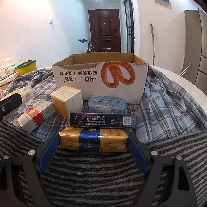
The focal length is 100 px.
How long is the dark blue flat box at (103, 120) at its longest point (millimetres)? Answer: around 95 mm
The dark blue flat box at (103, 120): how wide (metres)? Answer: That'd be about 0.020 m.
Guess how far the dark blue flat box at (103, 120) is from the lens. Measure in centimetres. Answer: Its depth is about 13.3 cm.
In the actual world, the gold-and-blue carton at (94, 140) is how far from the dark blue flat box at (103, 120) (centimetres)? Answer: Somewhere around 3.6 cm.
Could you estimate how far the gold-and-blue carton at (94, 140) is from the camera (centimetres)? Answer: I'd say 10.4 cm.
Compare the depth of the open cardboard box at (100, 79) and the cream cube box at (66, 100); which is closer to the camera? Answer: The nearer one is the cream cube box.
